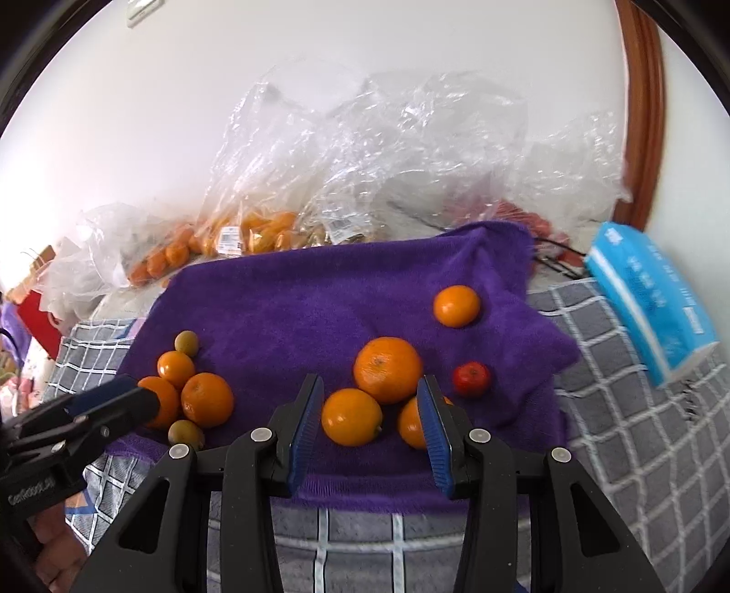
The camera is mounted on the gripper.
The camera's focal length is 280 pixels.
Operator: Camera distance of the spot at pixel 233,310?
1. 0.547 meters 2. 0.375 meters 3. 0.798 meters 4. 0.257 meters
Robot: 4
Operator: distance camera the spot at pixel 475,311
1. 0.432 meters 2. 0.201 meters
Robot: 2
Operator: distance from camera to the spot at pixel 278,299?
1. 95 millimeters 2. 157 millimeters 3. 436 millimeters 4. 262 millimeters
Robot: 4
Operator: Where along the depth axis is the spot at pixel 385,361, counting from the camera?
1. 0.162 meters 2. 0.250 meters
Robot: 1
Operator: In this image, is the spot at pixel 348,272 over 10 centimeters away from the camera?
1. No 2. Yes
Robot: 2
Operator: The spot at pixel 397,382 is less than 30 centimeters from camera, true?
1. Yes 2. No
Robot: 1
